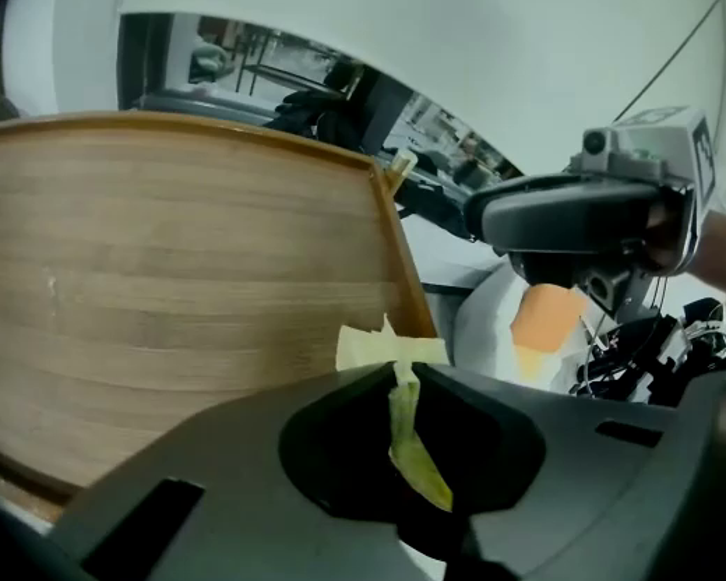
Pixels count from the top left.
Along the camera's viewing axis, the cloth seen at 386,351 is 12.2 centimetres out.
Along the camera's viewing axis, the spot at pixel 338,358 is 13.0 centimetres out.
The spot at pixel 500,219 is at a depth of 7.8 centimetres.
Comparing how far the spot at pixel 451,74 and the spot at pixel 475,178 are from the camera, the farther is the spot at pixel 475,178.
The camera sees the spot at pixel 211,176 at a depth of 14.2 centimetres.
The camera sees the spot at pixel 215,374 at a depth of 10.2 centimetres.
